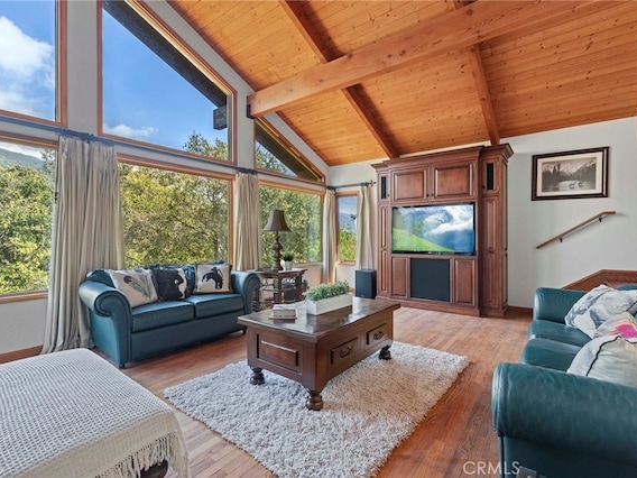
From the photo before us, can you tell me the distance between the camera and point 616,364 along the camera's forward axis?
47.7 inches

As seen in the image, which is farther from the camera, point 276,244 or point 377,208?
point 377,208

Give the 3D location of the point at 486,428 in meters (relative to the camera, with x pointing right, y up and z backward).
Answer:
(0.99, -1.13, -1.97)

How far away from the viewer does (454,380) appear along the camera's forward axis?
8.35ft

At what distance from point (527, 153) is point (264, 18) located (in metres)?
4.22

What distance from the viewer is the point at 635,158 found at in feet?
14.3

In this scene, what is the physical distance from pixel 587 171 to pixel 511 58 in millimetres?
1978

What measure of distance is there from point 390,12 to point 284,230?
290cm

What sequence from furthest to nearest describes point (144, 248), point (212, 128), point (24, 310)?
point (212, 128)
point (144, 248)
point (24, 310)

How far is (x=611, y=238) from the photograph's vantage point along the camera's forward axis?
4.48 m

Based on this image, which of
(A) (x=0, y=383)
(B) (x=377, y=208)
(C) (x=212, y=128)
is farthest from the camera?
(B) (x=377, y=208)

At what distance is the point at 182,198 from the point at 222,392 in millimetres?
2812

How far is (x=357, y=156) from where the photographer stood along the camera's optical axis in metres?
6.42

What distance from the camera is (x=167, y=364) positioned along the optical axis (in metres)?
2.84

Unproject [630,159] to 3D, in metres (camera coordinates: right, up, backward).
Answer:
(4.03, 1.03, -4.37)

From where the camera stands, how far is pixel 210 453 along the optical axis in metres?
1.68

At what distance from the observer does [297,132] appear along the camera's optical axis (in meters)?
6.07

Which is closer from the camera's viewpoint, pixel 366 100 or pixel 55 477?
pixel 55 477

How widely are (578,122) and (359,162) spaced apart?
3371 millimetres

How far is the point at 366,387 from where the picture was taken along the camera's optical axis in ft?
7.77

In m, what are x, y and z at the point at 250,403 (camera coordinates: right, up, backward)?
(-0.46, -1.10, -2.13)

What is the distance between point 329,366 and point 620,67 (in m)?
4.65

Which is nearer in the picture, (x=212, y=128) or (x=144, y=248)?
(x=144, y=248)
